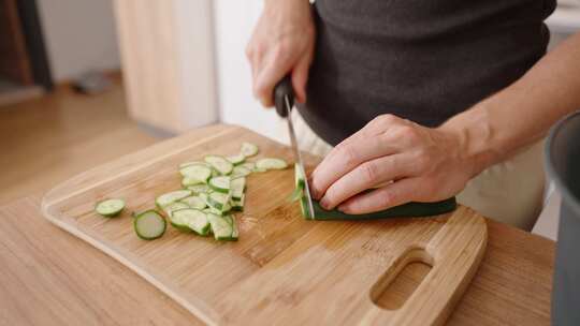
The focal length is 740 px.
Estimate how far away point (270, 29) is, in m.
0.831
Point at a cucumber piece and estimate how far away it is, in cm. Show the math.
Pixel: (387, 212)
Edge pixels: (303, 215), (457, 206)
Size in the image = √((457 - 303)² + (215 - 206)²) = 154 px
Physical size ≈ 14.4 cm
Depth = focal length × physical size / size in the image = 740 × 14.4 / 154 = 69.2 cm
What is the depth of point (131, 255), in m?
0.644
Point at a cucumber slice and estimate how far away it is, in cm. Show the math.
Pixel: (190, 221)
Edge pixels: (172, 216), (208, 225)
Size in the image = √((208 - 172)² + (225 - 216)²) = 37 px
Physical size ≈ 3.4 cm
Depth = focal length × physical size / size in the image = 740 × 3.4 / 37 = 68.0 cm
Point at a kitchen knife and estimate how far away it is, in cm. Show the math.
Pixel: (285, 113)
Edge pixels: (280, 80), (313, 218)
Size in the image = √((313 - 280)² + (218 - 80)²) = 142 px
Physical size ≈ 15.1 cm
Depth = focal length × physical size / size in the image = 740 × 15.1 / 142 = 78.7 cm
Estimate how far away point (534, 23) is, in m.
0.737
